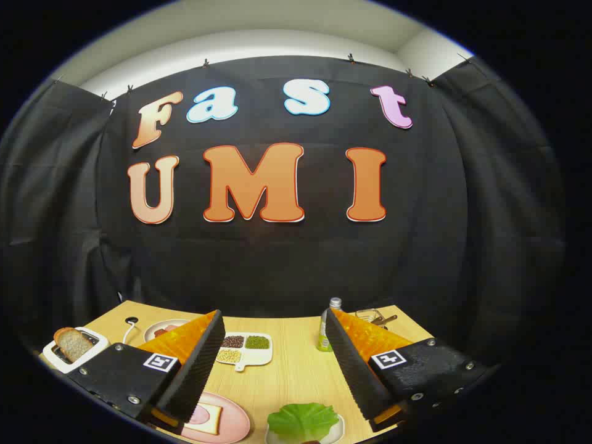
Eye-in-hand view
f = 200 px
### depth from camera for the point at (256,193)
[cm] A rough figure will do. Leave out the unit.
68

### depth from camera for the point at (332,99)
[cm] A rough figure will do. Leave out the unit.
66

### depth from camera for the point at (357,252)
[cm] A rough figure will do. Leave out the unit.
71

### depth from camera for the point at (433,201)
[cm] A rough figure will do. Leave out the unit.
70

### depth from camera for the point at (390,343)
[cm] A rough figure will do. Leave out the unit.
8

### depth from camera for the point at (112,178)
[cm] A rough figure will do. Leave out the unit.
67

